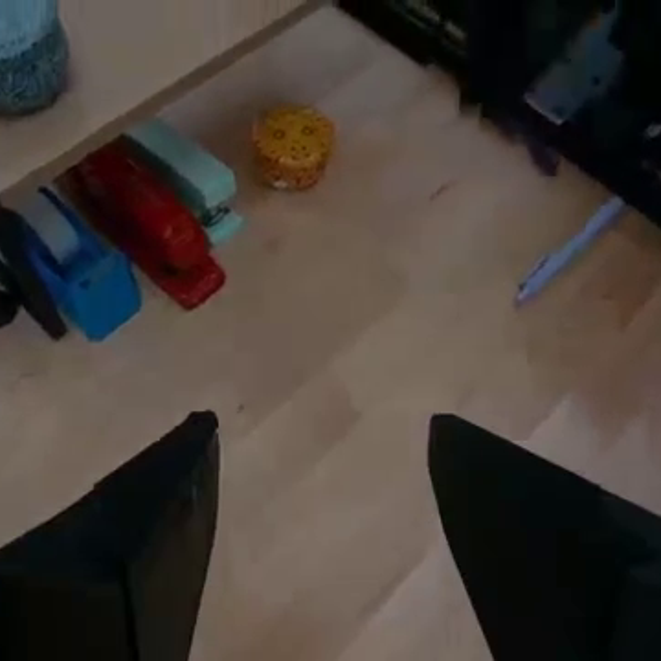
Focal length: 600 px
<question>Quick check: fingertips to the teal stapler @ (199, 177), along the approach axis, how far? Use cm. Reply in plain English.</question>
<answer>The forward offset of the teal stapler @ (199, 177) from the gripper's fingertips along the gripper's pointing direction is 32.9 centimetres.</answer>
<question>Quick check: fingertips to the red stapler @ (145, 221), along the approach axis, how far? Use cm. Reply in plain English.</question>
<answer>The forward offset of the red stapler @ (145, 221) from the gripper's fingertips along the gripper's pointing direction is 29.6 centimetres.</answer>
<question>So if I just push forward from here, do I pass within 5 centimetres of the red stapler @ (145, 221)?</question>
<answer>no</answer>
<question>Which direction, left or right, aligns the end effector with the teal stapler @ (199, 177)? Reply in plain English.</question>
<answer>Compared with the jaws, the teal stapler @ (199, 177) is off to the left.</answer>
